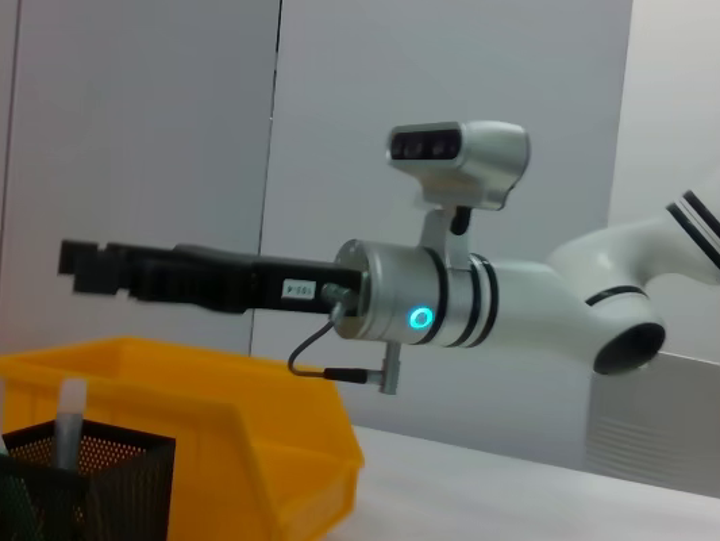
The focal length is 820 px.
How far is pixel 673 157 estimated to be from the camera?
2472mm

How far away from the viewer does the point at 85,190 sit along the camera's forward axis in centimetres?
69.8

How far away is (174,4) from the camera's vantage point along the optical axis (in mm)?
784

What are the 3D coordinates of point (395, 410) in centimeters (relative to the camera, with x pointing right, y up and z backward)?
(4.2, -16.6, -97.8)

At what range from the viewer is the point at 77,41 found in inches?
26.30

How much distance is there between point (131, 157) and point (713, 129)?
2.132m

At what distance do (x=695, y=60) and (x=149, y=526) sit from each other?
2.429 meters

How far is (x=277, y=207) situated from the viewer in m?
0.997

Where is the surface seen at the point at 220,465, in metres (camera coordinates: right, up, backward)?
(-0.082, -0.115, -0.490)

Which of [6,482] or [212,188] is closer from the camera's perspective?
[6,482]

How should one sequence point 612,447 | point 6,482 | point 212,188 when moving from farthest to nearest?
point 612,447
point 212,188
point 6,482

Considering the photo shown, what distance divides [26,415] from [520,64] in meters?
0.642

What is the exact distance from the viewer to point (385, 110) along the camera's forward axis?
0.961m

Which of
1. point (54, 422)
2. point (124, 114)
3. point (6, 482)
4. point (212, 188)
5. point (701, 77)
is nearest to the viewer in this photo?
point (6, 482)

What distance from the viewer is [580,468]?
0.942 m

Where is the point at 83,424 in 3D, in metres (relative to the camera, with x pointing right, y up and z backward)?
(-0.153, -0.085, -0.460)

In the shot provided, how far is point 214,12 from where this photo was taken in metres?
0.849

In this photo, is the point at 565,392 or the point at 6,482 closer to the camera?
the point at 6,482

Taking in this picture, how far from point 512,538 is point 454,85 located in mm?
514

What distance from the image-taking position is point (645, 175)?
2.495 meters

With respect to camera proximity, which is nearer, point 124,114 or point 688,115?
point 124,114

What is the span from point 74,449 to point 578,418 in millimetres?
635

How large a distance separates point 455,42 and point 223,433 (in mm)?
607
